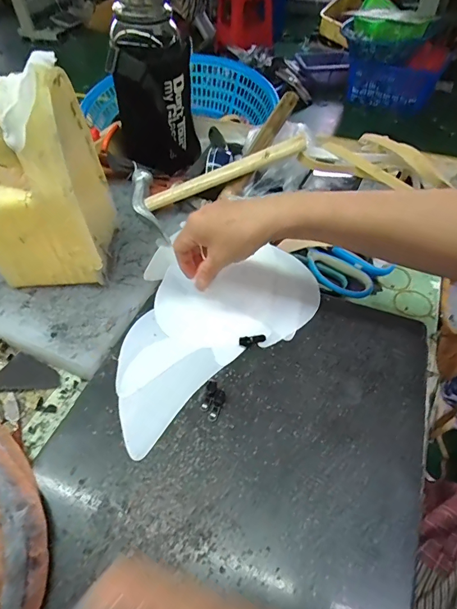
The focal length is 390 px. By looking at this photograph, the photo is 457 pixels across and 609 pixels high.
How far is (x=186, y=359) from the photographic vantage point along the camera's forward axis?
0.389 metres

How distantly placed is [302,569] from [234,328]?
21.7cm

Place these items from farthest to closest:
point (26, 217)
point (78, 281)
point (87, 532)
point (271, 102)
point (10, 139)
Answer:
1. point (271, 102)
2. point (78, 281)
3. point (26, 217)
4. point (10, 139)
5. point (87, 532)

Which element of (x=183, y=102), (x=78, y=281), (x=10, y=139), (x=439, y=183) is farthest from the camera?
(x=183, y=102)

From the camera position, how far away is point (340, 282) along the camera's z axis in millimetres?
489

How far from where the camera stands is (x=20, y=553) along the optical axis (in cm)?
25.7

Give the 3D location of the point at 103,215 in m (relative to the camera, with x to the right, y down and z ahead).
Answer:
(-0.153, -0.108, 0.470)

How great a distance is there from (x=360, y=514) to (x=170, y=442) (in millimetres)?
164

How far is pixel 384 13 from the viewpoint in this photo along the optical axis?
196.0cm

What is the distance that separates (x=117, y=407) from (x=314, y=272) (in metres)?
0.278

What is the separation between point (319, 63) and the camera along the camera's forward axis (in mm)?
2311

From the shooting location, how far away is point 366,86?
216.2cm

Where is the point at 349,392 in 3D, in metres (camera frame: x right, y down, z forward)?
(0.115, 0.084, 0.367)

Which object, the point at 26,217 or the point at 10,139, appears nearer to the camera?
the point at 10,139

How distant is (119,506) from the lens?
0.996 feet

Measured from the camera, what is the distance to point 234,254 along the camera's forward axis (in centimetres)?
35.7

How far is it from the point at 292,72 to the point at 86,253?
2362mm

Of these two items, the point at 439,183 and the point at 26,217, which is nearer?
the point at 26,217

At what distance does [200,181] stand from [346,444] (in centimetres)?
36.7

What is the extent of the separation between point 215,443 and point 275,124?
0.428 m

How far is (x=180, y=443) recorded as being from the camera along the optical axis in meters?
0.337

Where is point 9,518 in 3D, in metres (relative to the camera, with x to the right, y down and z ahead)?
(-0.152, 0.149, 0.269)
